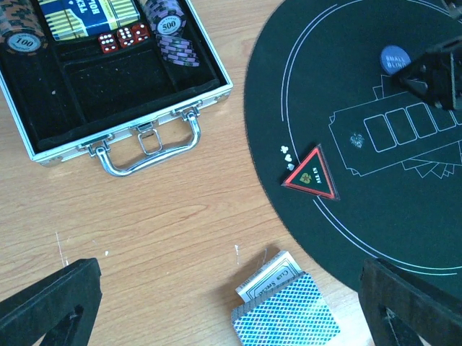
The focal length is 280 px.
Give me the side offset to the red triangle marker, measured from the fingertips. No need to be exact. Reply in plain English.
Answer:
Taken left-right from the claw, the red triangle marker is located 94 millimeters to the right.
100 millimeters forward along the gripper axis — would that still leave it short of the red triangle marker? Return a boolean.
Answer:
True
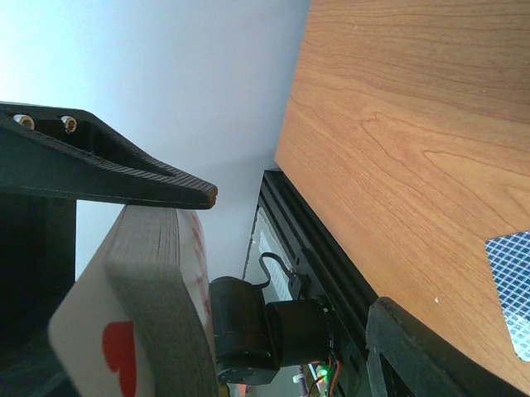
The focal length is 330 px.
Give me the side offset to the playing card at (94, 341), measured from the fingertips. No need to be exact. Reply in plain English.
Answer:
Taken left-right from the claw, the playing card at (94, 341) is located 28 millimeters to the left.
